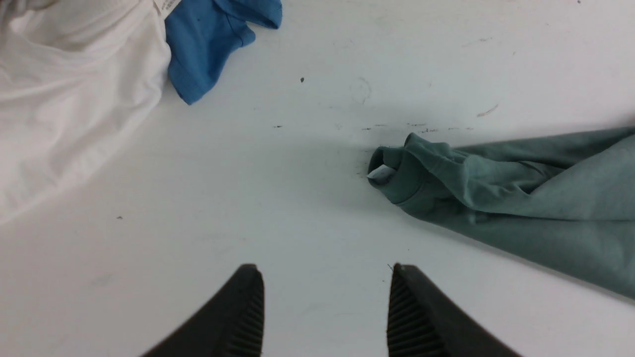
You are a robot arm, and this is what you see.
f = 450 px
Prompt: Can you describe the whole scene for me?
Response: A pale, slightly marked surface is seen from above, with white and blue fabric at the upper left and a crumpled dark green cloth reaching in from the right. Two dark gripper fingers come up from the bottom edge, and the middle of the surface is mostly bare.

Prompt: I'm trying to tell which is farther from the camera, the surface at <440, 41> or the surface at <195, 330>.
Response: The surface at <440, 41>

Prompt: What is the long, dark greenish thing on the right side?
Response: It is a piece of dark grey-green cloth, partly twisted and folded over itself.

Prompt: Report the depth value at the surface at <550, 59>.
Response: 17 inches

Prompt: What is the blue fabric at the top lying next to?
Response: It is lying next to a large piece of white fabric.

Prompt: What depth would a depth sensor at the camera report for the white tag at <382, 173>?
Response: 15 inches

